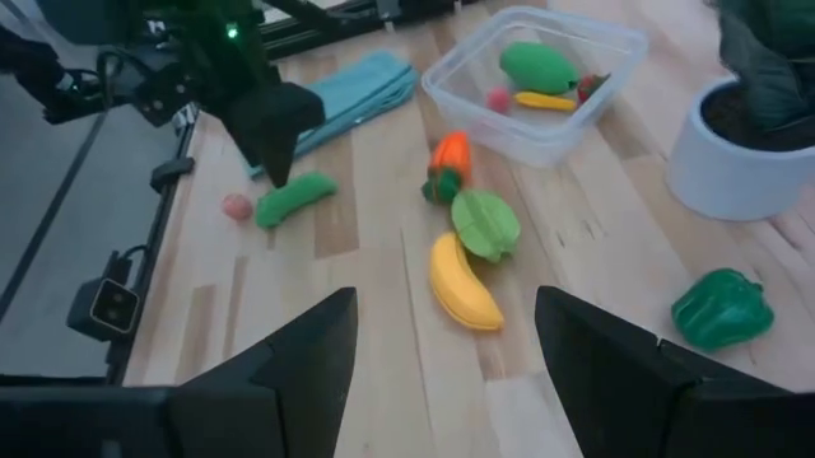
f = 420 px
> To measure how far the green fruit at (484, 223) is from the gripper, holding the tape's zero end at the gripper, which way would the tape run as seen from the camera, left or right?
right
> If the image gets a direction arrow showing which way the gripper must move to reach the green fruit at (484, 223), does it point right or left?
right
